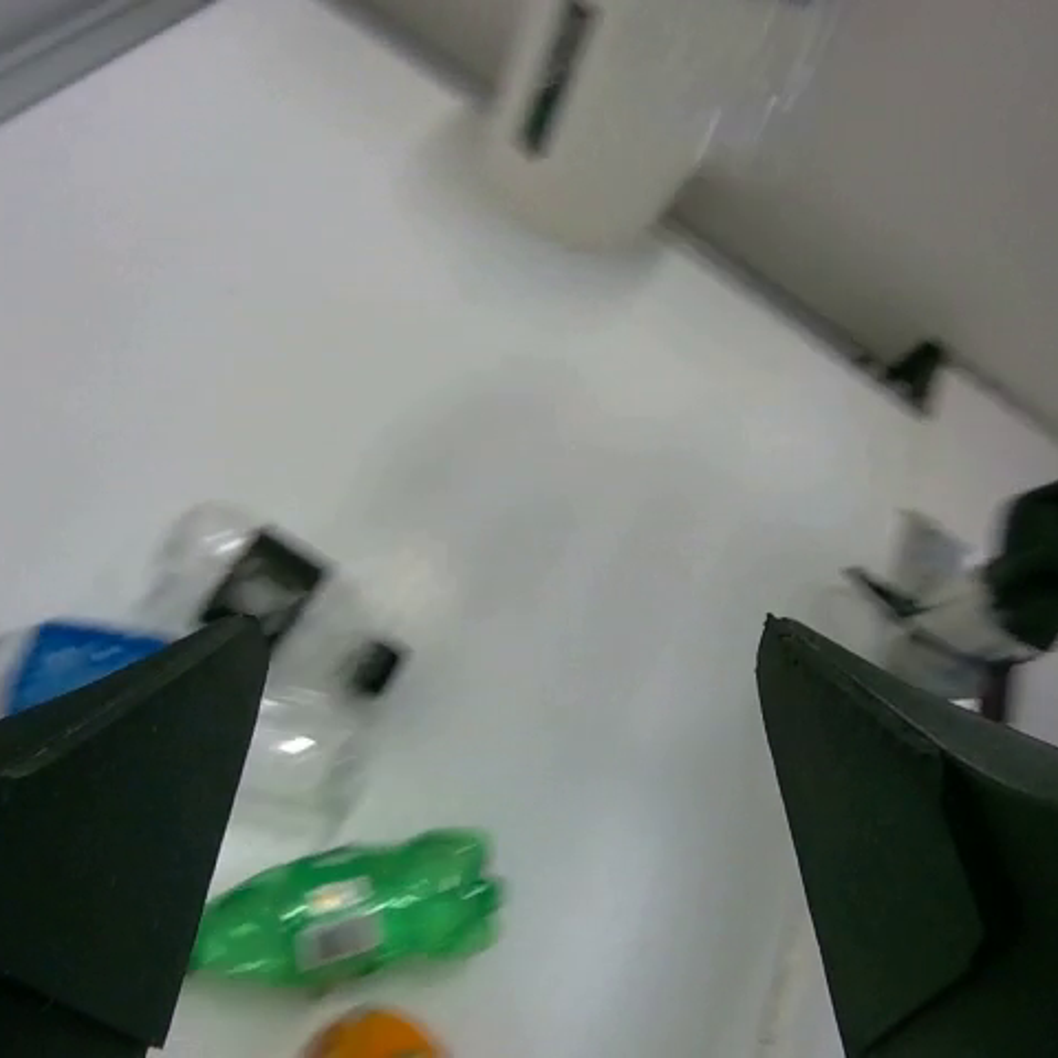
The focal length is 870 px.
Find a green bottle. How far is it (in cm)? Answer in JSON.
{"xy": [344, 913], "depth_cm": 37.3}
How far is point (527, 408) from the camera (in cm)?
61.4
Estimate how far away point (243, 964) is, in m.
0.366
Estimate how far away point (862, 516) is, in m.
0.692
